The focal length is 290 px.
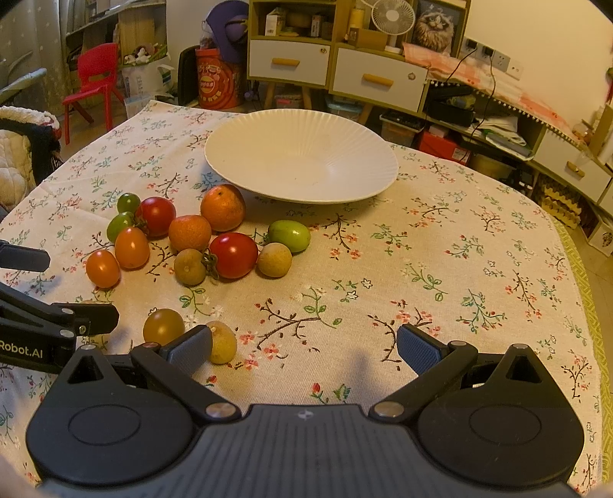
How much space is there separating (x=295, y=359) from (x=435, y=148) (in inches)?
45.92

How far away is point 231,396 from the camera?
160 millimetres

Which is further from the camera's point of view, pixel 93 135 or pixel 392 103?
pixel 93 135

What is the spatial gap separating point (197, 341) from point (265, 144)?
0.941 feet

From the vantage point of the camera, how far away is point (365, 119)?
43.71 inches

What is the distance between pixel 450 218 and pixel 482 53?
3.977ft

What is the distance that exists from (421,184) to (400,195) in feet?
0.166

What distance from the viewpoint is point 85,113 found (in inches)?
46.78

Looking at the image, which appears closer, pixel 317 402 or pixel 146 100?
pixel 317 402

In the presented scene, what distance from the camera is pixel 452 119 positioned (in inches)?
36.41

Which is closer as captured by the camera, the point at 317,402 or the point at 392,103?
the point at 317,402

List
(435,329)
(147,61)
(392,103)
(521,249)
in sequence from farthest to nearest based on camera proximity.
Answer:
(147,61) → (392,103) → (521,249) → (435,329)

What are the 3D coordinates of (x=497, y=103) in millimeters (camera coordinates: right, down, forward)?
(789, -645, 834)

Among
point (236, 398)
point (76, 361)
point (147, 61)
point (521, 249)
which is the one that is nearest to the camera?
point (76, 361)

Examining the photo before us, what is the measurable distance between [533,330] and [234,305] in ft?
0.875

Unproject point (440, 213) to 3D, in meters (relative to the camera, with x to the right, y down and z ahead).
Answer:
(0.156, -0.055, 0.298)

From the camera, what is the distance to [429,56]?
82.7 centimetres

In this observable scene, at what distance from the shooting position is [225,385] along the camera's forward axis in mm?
165

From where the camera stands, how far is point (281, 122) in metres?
0.348

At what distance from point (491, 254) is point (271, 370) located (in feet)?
0.817

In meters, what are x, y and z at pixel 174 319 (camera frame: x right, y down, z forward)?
(-0.086, 0.039, 0.172)

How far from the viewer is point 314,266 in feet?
0.765

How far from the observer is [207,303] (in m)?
0.204
